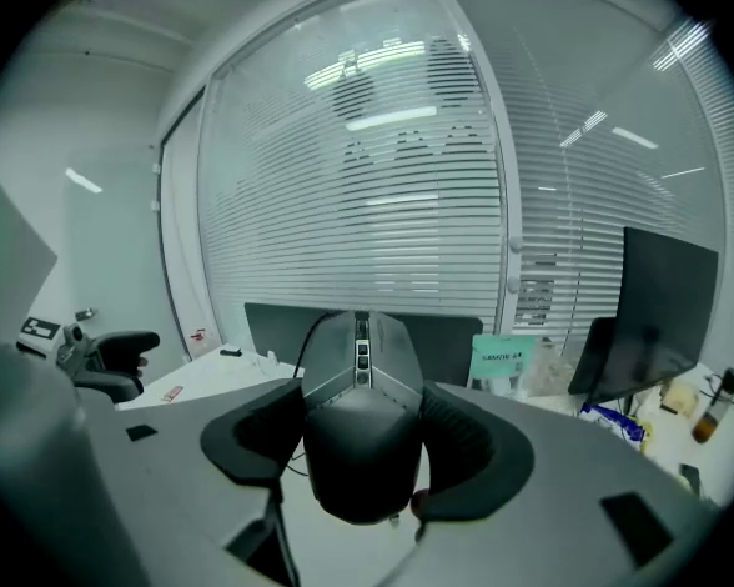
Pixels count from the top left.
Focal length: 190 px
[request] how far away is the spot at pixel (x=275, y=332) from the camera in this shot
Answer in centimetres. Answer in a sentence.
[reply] The distance from the camera to the spot at pixel (x=275, y=332) is 63.5 cm.
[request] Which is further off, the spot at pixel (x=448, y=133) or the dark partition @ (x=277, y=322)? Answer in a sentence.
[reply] Between the dark partition @ (x=277, y=322) and the spot at pixel (x=448, y=133), the one that lies farther from the camera is the dark partition @ (x=277, y=322).
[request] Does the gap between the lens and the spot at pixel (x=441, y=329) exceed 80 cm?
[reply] No
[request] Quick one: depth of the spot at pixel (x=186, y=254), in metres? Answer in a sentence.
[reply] Looking through the camera, the spot at pixel (x=186, y=254) is about 1.135 m away.
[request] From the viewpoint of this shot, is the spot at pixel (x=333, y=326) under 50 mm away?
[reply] No
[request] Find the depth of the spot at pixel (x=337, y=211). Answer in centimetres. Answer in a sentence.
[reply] The spot at pixel (x=337, y=211) has a depth from the camera of 49.6 cm.
